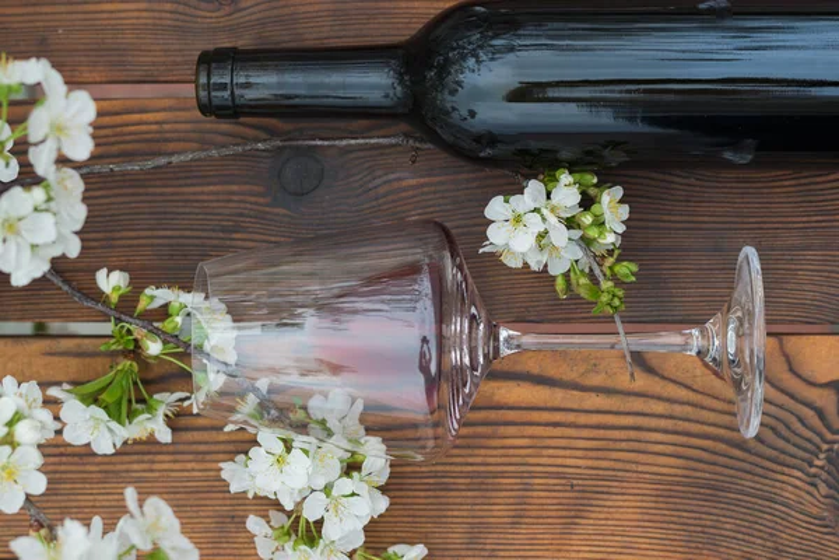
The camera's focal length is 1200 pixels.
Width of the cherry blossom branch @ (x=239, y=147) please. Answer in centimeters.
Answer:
roughly 0.4 centimetres
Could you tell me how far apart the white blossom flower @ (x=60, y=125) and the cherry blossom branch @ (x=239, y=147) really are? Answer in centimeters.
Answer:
roughly 12.5 centimetres
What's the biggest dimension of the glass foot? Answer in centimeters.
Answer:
roughly 7.6 centimetres
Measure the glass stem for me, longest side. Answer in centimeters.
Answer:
roughly 9.3 centimetres
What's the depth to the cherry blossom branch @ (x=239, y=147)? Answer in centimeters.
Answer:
roughly 52.0 centimetres
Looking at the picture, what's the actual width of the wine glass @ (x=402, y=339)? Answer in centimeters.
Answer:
roughly 8.5 centimetres
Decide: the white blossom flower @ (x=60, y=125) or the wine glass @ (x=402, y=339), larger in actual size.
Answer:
the wine glass
